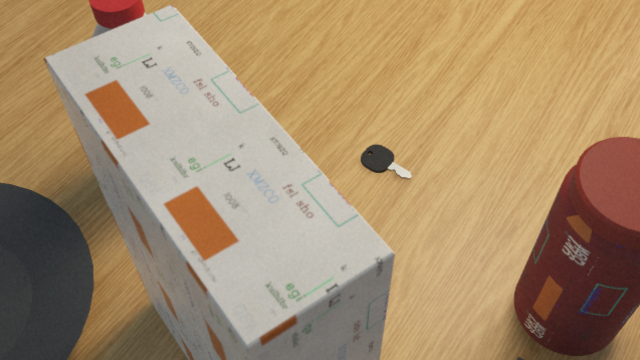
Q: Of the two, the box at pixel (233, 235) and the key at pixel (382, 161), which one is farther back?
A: the key
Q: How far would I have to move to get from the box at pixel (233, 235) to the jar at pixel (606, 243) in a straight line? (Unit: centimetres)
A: 20.9 cm
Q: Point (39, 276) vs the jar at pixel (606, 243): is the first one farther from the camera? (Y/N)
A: Y
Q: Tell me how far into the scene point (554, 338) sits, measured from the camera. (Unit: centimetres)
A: 44.6 cm
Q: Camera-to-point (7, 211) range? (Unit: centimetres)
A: 52.3 cm
